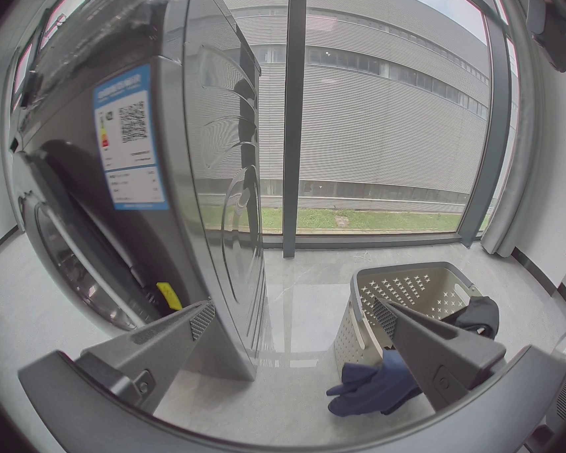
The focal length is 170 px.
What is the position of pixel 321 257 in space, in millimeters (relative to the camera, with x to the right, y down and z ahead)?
(223, 182, 975)

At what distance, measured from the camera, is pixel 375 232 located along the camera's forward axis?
1.082 metres

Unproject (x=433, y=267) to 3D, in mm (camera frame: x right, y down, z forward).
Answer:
(458, 134, 414)

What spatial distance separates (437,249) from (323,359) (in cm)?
113.3

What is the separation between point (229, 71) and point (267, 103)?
608 millimetres

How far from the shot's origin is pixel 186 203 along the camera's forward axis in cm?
13.6

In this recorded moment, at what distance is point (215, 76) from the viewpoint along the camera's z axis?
0.144 meters

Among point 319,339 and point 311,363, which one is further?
point 319,339

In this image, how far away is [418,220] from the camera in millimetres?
1030

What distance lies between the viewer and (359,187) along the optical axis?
920 millimetres

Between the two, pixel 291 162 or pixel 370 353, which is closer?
pixel 370 353

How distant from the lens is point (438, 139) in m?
0.734

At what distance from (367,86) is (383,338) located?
1129 millimetres

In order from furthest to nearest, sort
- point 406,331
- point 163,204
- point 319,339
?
point 319,339 > point 163,204 > point 406,331

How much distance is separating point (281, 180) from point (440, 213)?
1.208 m

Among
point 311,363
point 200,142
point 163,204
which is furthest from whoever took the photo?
point 311,363

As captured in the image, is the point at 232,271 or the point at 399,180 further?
the point at 399,180

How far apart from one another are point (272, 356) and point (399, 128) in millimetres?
1208

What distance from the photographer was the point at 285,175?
73.4 cm

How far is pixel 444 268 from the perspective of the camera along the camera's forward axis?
0.406 meters

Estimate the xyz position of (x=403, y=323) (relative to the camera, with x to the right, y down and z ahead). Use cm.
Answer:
(5.9, 4.9, 6.8)

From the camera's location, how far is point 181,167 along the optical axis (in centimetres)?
12.2

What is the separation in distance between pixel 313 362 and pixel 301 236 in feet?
2.288
